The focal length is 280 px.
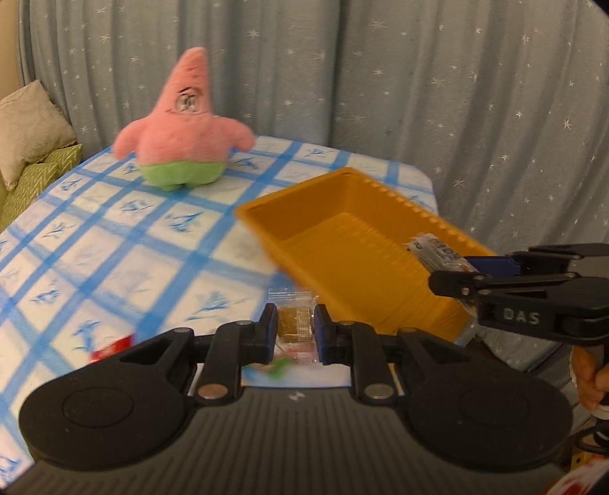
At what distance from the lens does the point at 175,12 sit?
0.533 metres

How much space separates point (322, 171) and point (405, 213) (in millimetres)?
233

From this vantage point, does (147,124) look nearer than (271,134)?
Yes

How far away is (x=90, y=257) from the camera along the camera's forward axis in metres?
0.338

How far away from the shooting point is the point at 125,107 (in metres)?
0.795

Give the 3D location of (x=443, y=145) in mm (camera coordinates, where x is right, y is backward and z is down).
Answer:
(359, -598, -232)

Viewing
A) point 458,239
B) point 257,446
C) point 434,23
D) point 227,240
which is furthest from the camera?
point 434,23

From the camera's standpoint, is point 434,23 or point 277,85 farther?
point 277,85

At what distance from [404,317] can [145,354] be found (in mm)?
292

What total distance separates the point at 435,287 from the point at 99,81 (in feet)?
3.855

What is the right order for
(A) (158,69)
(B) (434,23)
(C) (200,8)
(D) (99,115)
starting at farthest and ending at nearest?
(D) (99,115) > (A) (158,69) > (C) (200,8) > (B) (434,23)

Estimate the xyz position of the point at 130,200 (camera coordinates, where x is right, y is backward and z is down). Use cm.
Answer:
(-29.5, -44.0, -7.3)

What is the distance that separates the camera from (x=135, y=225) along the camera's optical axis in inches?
15.52

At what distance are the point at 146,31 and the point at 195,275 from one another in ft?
2.588

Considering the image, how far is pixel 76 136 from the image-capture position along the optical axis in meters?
0.929

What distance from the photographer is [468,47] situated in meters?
0.422

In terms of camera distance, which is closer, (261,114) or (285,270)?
(285,270)

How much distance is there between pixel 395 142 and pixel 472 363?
68.8 centimetres

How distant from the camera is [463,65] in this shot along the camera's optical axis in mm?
455

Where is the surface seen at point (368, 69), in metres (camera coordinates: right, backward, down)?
(0.175, -0.580, -0.413)

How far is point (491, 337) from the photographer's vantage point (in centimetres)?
100.1

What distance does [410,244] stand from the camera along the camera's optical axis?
20.6 cm

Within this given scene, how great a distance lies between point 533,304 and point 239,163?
1.822ft
